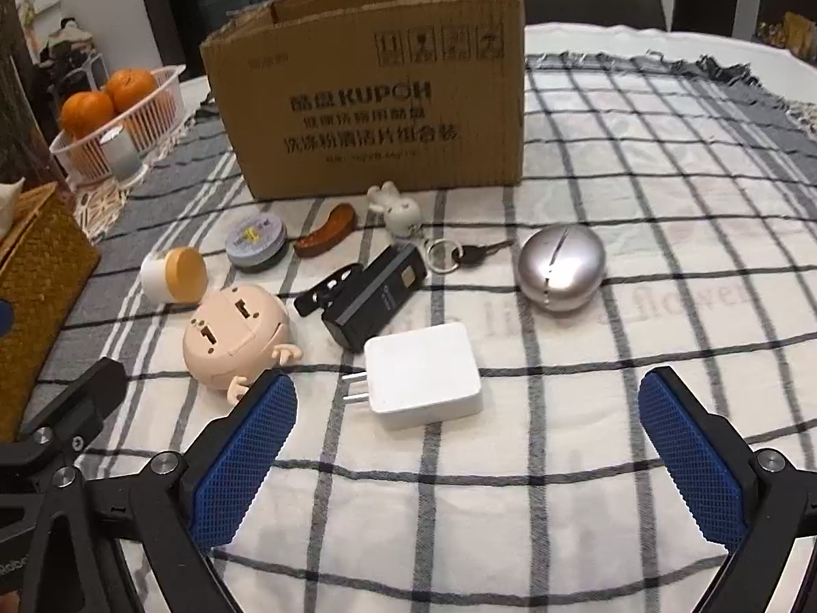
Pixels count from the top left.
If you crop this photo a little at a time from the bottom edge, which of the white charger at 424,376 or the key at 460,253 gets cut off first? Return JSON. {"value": "the white charger"}
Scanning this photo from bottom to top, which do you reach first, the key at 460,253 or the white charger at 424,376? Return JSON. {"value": "the white charger"}
